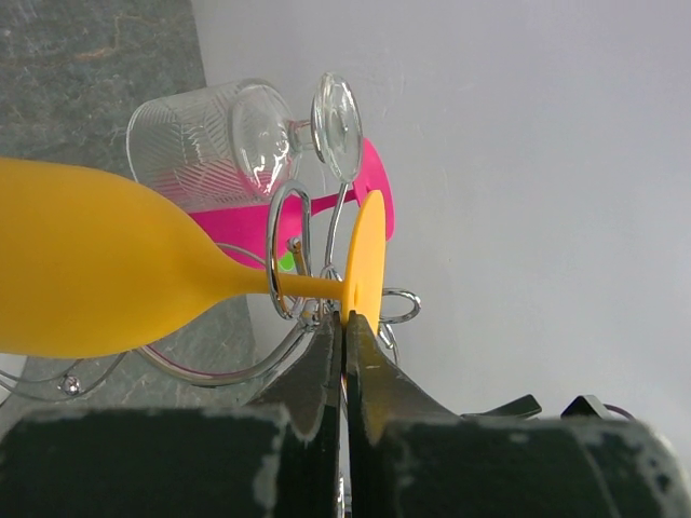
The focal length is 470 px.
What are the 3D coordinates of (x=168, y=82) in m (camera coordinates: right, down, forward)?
(-0.259, -0.259, 0.688)

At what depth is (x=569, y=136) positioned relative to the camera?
729 millimetres

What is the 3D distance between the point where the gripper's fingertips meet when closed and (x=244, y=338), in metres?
0.721

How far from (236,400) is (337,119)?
65.4cm

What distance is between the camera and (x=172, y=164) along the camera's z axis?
0.817 feet

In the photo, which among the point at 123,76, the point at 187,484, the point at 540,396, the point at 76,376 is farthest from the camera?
the point at 540,396

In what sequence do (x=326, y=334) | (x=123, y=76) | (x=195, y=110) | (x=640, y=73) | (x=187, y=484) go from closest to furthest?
(x=187, y=484), (x=326, y=334), (x=195, y=110), (x=123, y=76), (x=640, y=73)

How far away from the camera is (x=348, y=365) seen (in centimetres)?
9.9

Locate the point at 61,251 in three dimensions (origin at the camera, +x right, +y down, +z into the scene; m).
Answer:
(-0.097, -0.002, 0.160)

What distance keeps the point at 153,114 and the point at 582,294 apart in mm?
740

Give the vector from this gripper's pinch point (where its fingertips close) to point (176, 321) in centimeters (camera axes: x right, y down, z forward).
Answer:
(-6.3, 0.4, 2.5)

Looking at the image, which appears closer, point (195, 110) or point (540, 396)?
point (195, 110)

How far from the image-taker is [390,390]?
8.3cm

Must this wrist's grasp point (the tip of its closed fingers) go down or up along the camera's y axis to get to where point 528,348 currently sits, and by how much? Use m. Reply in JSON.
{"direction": "down", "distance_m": 0.139}

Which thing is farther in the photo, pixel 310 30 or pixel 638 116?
pixel 310 30

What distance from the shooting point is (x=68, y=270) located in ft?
0.524

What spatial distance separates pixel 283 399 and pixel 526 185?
2.498ft

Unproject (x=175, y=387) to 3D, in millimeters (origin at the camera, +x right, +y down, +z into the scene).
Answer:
(-229, 174, 630)

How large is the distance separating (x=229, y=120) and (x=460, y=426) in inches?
8.97

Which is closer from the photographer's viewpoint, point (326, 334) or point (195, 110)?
point (326, 334)

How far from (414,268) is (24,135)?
0.594 meters

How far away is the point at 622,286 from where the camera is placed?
0.761 m

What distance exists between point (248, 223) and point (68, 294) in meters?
0.182

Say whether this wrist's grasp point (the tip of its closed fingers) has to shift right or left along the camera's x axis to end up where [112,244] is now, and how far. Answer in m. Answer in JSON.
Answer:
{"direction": "left", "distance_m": 0.081}

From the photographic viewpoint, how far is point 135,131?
0.254 m

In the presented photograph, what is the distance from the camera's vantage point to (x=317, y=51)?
0.788 meters

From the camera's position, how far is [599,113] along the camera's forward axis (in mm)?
712
